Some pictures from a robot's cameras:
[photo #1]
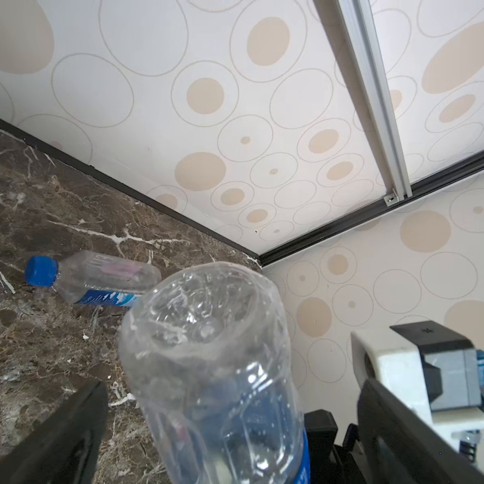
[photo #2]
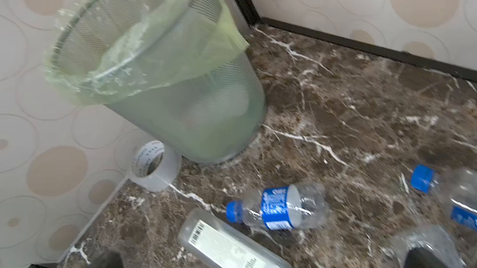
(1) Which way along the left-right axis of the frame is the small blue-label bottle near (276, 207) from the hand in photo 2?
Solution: Right
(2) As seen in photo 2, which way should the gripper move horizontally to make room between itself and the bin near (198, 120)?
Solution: Right
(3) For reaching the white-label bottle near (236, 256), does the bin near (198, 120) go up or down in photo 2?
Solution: Down
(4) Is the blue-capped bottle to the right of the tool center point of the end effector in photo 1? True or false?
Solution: False
